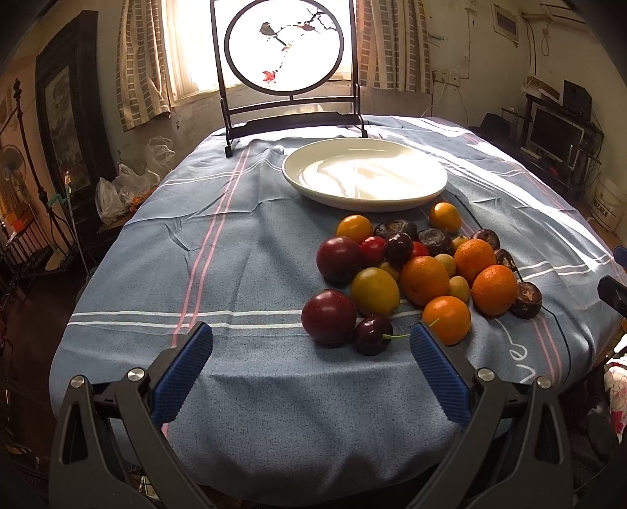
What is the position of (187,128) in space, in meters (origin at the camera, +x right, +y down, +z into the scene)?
(-0.709, -0.738, 1.104)

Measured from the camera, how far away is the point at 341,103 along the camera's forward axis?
44.09 inches

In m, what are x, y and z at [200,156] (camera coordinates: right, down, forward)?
(-0.275, -0.250, 0.519)

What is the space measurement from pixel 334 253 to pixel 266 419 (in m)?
0.138

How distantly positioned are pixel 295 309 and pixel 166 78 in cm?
140.5

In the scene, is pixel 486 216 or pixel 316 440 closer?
pixel 316 440

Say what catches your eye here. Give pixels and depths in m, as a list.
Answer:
- bird painting (289, 66): 0.462 m
- bare white plate (364, 174): 0.370 m
- dark cherry (371, 334): 0.152 m

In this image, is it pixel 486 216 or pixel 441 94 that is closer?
pixel 486 216

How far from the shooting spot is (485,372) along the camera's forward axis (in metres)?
0.062

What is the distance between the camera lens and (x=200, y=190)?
1.249 feet

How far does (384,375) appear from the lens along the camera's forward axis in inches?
5.16

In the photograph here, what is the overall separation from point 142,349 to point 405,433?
0.697ft

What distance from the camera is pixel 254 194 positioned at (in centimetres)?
34.4

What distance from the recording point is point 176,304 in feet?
0.677

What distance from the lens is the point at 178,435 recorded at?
107 mm

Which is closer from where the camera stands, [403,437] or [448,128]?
[403,437]

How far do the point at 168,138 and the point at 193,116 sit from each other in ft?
0.631

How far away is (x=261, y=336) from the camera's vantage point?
0.592ft
